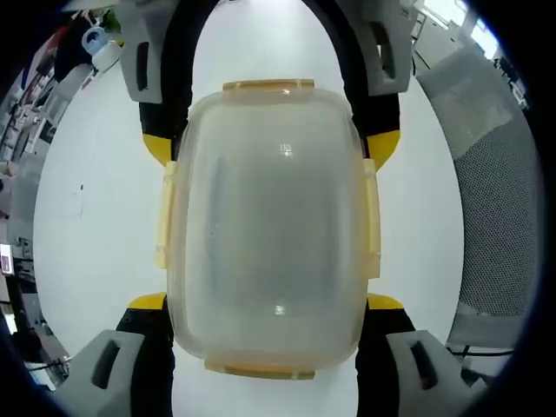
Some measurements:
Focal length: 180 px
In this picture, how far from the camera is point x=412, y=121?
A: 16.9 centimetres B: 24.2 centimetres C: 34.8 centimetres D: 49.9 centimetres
A: 16.9 centimetres
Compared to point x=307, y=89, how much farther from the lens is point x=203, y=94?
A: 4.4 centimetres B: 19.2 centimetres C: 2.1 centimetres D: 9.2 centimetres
D: 9.2 centimetres
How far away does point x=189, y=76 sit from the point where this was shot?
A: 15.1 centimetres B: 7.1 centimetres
B: 7.1 centimetres
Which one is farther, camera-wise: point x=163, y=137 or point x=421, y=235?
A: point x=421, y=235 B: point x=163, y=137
A: point x=421, y=235
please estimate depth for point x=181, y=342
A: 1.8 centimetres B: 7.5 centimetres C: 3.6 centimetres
B: 7.5 centimetres
